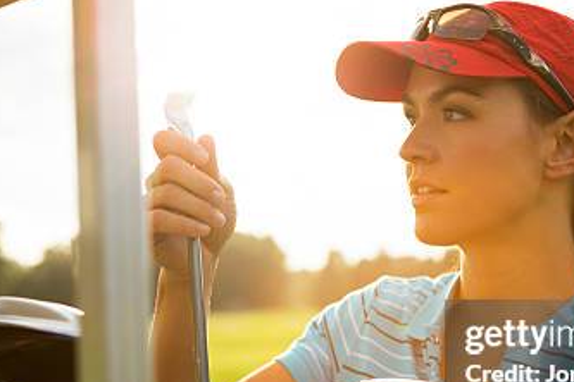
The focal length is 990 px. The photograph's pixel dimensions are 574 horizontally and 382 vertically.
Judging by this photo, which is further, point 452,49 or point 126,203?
point 452,49

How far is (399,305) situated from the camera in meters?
1.68

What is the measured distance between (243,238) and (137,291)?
29.7m

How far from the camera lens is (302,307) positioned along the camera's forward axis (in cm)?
3857

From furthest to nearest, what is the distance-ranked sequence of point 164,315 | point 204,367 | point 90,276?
point 164,315
point 204,367
point 90,276

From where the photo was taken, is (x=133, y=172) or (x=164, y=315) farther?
(x=164, y=315)

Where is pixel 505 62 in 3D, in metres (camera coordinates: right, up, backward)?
(0.32, 0.19, -1.46)

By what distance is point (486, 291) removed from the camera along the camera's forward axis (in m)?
1.56

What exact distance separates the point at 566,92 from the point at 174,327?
2.27 feet

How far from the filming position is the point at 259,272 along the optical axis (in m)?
34.9

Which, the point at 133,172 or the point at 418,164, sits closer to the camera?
the point at 133,172

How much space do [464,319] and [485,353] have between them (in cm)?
8

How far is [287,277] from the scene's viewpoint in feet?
114

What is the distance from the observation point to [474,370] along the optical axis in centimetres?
151

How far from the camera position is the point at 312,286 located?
33.2 meters

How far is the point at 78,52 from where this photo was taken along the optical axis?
2.31 ft

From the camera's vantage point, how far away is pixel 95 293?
0.67 meters

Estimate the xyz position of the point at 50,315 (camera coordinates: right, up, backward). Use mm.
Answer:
(-220, -117, -936)

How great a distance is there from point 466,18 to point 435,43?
7cm

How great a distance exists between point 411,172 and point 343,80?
276 millimetres

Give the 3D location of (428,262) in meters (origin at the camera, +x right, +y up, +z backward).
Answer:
(0.94, -0.48, -6.55)

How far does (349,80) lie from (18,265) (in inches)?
1148

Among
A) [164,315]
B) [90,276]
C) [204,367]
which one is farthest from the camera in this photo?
[164,315]
